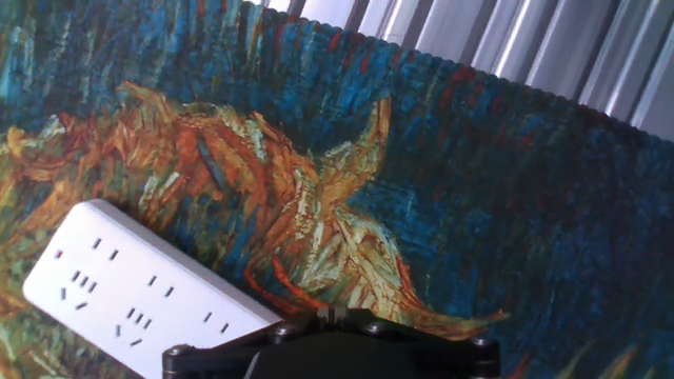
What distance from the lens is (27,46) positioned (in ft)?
1.050

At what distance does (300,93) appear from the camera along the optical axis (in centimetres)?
32.1

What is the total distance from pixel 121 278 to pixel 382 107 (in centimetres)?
20.1

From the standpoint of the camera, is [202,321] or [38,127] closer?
[202,321]

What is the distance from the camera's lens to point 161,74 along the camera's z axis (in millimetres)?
321

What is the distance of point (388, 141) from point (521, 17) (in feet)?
0.398

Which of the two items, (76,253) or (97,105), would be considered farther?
(97,105)

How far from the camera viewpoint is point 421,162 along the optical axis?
32.4cm

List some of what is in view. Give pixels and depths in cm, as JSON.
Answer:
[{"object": "strip", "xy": [138, 295], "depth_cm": 30.0}]

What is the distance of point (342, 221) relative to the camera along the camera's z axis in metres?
0.326

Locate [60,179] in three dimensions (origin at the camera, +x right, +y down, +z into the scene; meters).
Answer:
(-0.190, -0.004, 0.325)

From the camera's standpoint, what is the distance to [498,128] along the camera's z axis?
0.322 m

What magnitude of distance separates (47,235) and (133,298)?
8.2cm

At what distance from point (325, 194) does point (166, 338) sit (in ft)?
0.448

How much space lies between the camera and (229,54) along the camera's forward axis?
0.320m

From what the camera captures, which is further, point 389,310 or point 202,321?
point 389,310

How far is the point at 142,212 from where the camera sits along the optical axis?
1.069ft

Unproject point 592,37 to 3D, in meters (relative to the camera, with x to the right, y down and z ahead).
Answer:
(0.169, -0.099, 0.320)
